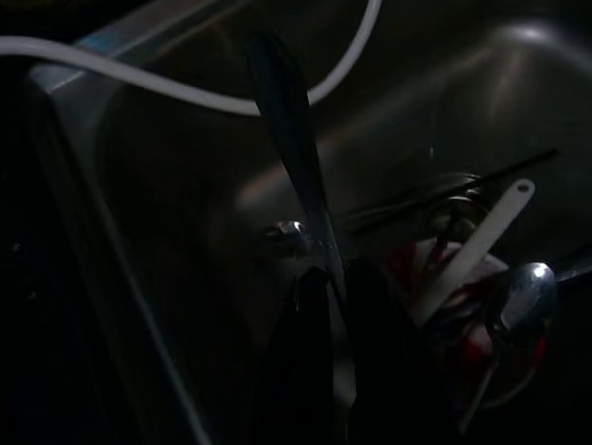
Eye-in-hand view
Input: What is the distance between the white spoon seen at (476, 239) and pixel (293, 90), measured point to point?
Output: 25.8cm.
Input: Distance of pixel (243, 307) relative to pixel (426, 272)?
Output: 16.1cm.
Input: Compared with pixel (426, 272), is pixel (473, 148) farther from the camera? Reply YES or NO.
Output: YES.
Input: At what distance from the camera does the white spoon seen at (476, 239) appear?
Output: 30.1cm.
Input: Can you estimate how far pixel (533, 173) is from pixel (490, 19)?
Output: 17.5cm.
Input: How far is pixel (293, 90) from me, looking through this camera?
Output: 9.0cm.
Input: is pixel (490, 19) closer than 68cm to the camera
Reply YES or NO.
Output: YES.
